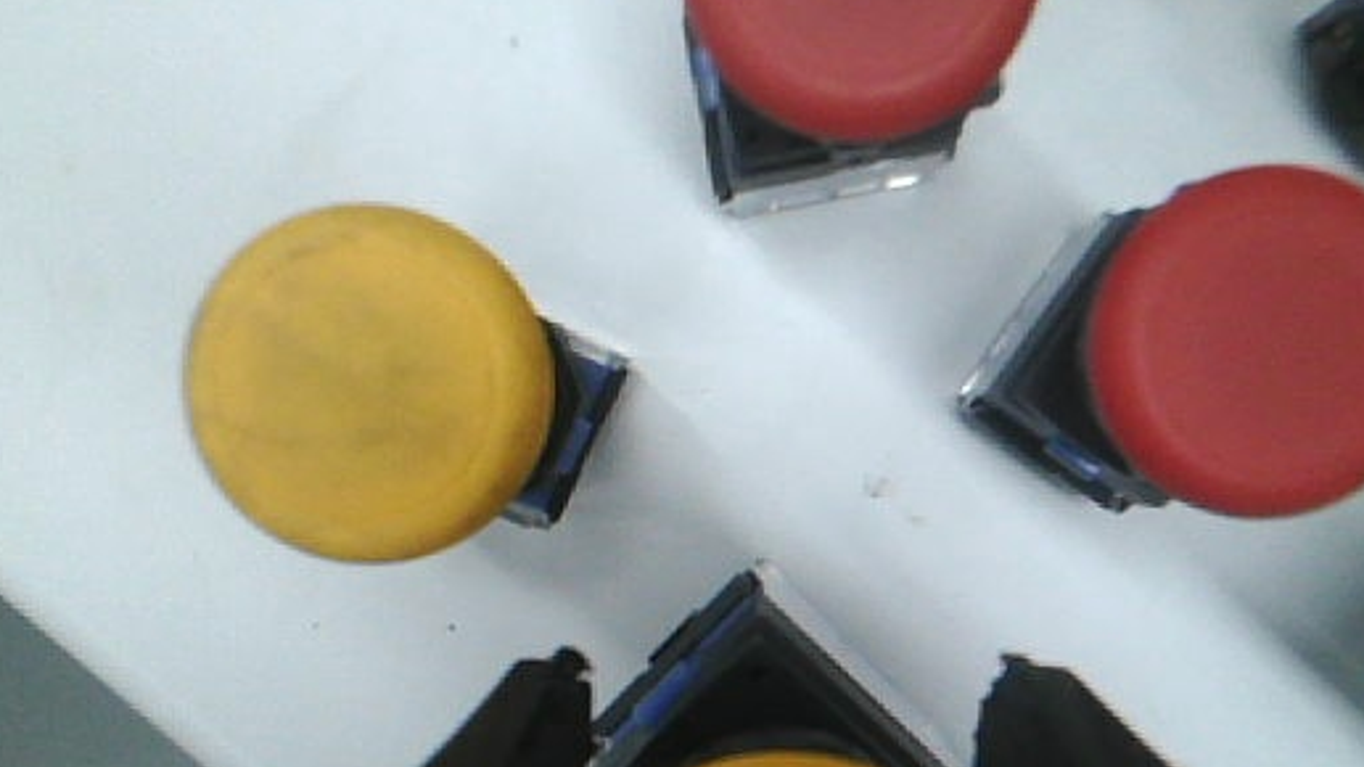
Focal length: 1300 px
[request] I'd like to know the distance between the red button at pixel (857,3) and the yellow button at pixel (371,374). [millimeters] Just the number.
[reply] 64
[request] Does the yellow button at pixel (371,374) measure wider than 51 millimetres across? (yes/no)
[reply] No.
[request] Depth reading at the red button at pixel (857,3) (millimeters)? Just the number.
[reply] 137
